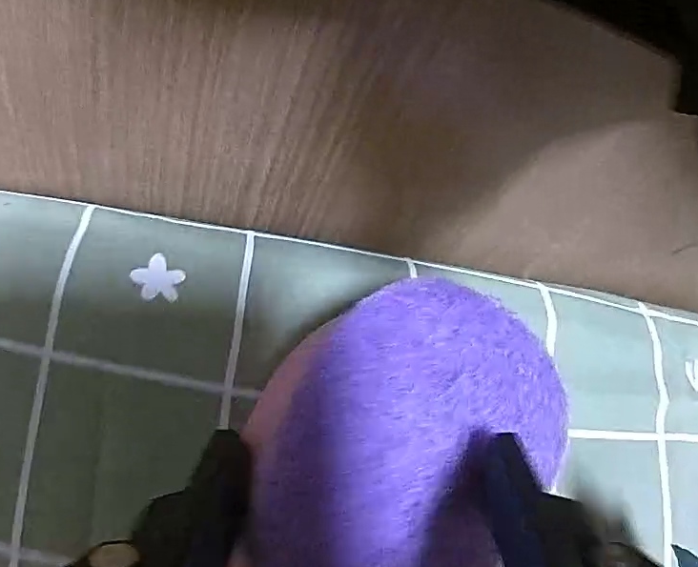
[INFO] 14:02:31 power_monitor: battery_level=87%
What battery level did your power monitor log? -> The logged battery level was 87%.
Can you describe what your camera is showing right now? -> A fuzzy purple object with a rounded end sits between two dark gripper fingers, over a green covering with a white grid and a wood-grain surface behind it.
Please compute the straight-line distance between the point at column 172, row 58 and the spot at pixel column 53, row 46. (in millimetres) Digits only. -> 25
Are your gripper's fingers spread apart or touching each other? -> They are spread apart, one on each side of the view.
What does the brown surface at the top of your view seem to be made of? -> It looks like wood or a wood-grain laminate.
